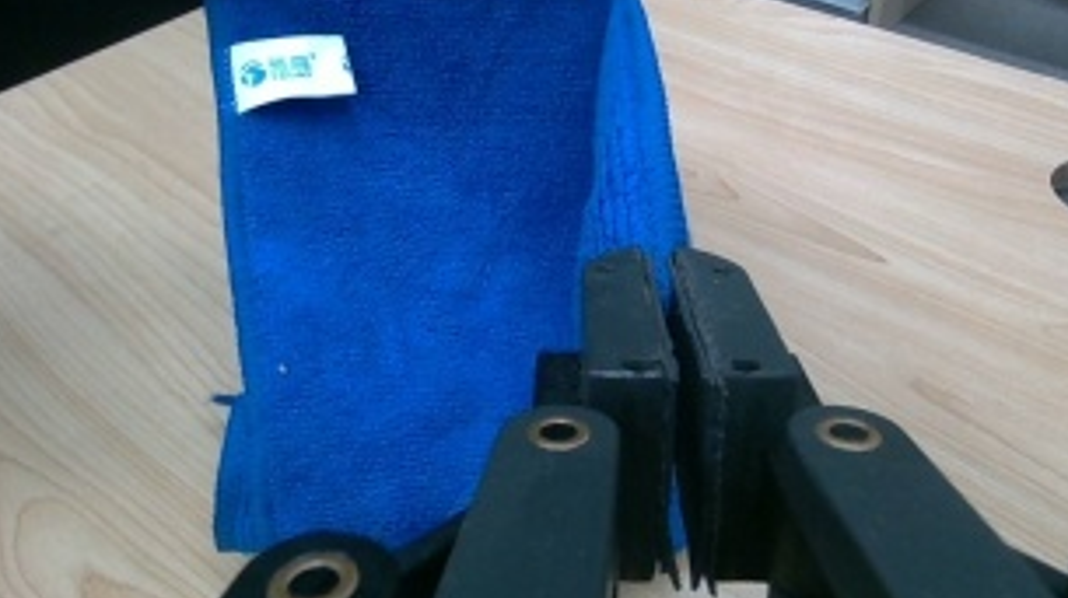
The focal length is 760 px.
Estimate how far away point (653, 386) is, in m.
0.08
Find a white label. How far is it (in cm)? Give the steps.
Position in the image: (292, 71)
Endpoints: (231, 79), (349, 61)
Apparent span = sqrt((349 - 231)^2 + (79 - 61)^2) = 119 px
Real span ≈ 3.3 cm
Depth = focal length * real span / apparent span = 760 * 3.3 / 119 = 21.1 cm
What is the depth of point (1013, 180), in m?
0.36
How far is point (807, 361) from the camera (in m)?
0.29
